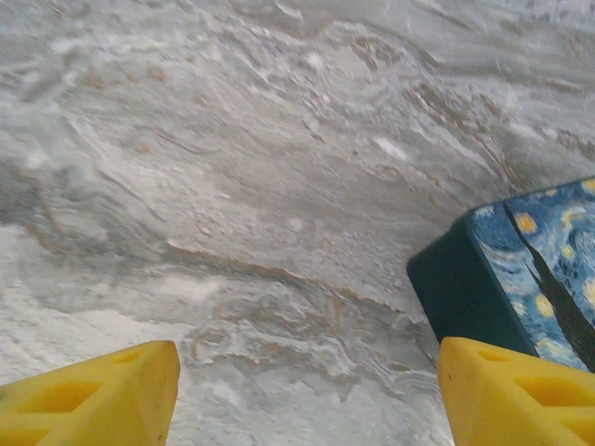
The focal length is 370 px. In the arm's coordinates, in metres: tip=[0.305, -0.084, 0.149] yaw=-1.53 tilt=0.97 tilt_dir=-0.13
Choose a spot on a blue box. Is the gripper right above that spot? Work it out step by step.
Blue box: pixel (521, 280)
Spot straight below the gripper: (253, 394)
Gap right in the picture ≈ 0.127 m
Gap up in the picture ≈ 0.051 m
Picture right, in the arm's axes = (cos(yaw), sin(yaw)) = (cos(-1.53), sin(-1.53)) = (0.041, -0.999)
Picture up, in the arm's axes = (-sin(yaw), cos(yaw)) = (0.999, 0.041)
Move = gap right · picture right + gap up · picture up = 0.127 · (0.041, -0.999) + 0.051 · (0.999, 0.041) = (0.056, -0.125) m
New position = tip + move = (0.305, -0.084) + (0.056, -0.125) = (0.361, -0.209) m
Length of the move = √(0.056² + (-0.125)²) = 0.137 m
Lined up (within 0.02 m)? 0.137 ≥ 0.02, so no
